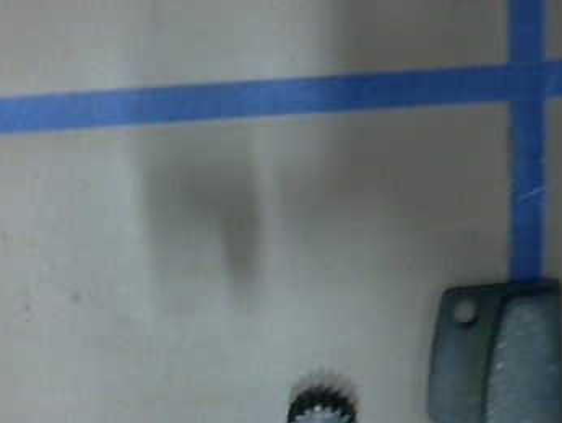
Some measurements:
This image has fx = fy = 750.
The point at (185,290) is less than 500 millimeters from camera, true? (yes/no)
Yes.
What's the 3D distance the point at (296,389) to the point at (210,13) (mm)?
The distance is about 118 millimeters.
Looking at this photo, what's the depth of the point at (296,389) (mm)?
239 millimeters or so.
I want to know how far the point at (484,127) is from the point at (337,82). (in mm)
I'd say 45 millimeters.
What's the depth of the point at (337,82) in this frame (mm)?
Roughly 216 millimeters.
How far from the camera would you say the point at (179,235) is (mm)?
229 millimeters or so.
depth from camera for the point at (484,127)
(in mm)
Roughly 216 millimeters.
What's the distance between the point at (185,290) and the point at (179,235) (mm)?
About 18 millimeters, straight-line.
